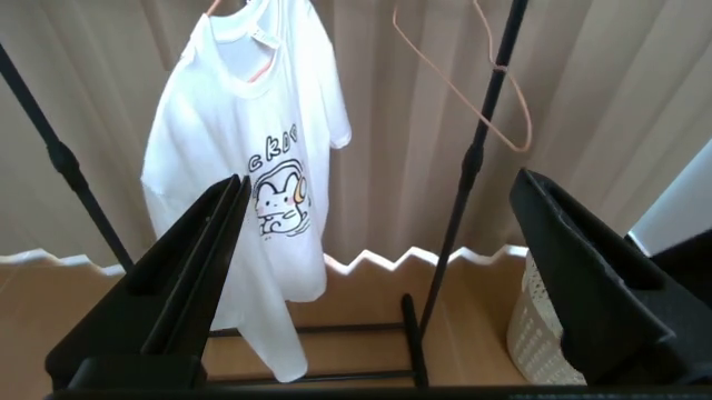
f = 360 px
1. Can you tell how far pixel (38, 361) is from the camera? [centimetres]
118.3 cm
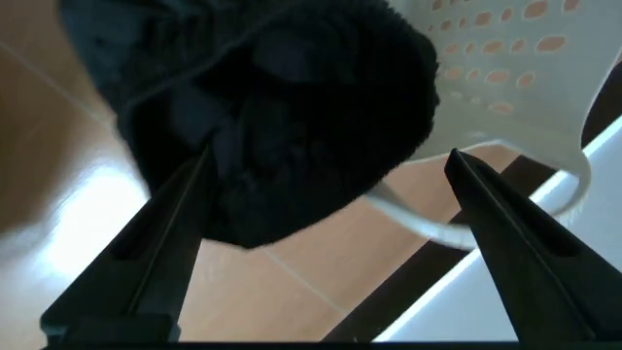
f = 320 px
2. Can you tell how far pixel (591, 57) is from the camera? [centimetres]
24.8 cm
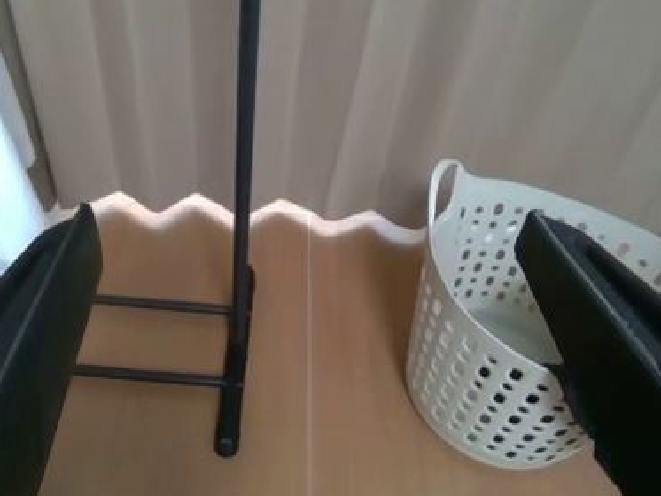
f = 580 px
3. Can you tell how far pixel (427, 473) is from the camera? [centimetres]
96.2 cm
